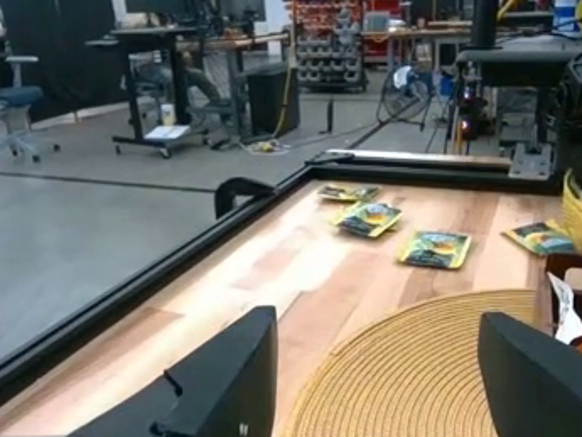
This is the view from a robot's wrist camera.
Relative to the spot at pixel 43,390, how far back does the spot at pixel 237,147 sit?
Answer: About 3.26 m.
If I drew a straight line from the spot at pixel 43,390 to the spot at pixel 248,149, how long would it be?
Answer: About 3.23 m.
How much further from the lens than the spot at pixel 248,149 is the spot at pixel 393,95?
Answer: About 0.63 m.
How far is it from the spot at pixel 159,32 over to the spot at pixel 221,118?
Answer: About 0.72 m.
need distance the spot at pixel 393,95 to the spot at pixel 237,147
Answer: About 1.36 m.
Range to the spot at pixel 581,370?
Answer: About 0.07 m.
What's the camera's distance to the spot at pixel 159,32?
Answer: About 3.71 m.
